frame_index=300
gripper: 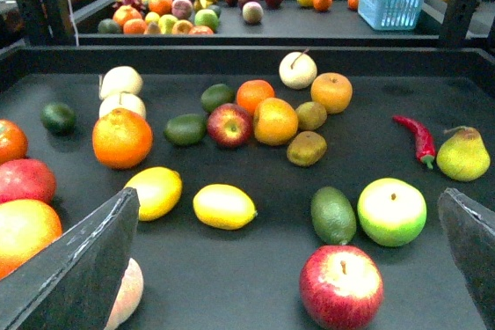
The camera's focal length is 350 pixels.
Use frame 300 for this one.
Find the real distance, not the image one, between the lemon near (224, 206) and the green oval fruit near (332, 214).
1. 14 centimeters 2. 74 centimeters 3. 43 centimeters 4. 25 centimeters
1
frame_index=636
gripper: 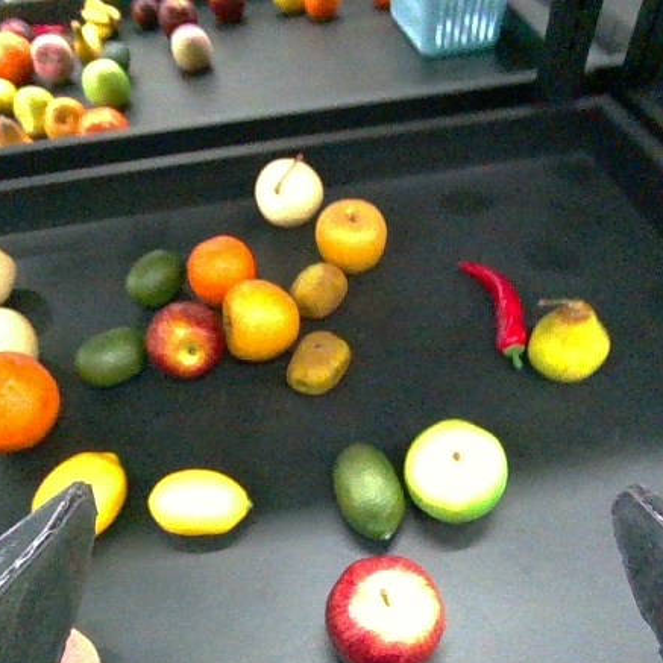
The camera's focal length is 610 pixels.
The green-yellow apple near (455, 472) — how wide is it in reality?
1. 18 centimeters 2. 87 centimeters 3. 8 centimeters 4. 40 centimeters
3
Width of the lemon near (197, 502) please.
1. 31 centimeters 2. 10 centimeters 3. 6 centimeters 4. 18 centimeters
3
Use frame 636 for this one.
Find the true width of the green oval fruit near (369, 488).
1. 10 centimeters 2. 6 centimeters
2
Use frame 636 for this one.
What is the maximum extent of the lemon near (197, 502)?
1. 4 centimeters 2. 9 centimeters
2
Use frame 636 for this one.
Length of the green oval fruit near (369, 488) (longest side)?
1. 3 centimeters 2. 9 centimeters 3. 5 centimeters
2
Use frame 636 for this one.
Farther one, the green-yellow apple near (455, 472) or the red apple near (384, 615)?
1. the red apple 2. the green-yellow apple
2
